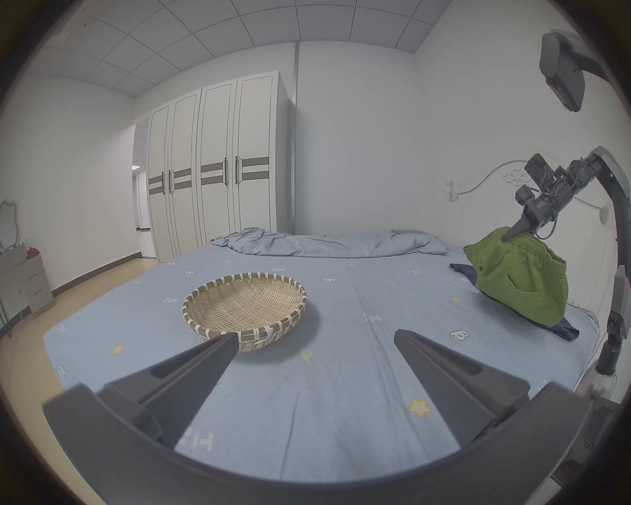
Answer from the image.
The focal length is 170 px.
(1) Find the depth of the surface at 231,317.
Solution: Approx. 15.4 in.
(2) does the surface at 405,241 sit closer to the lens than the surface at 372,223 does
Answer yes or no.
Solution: Yes.
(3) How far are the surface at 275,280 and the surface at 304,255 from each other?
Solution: Approx. 16.4 in.
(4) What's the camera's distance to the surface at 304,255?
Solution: Approx. 35.2 in.
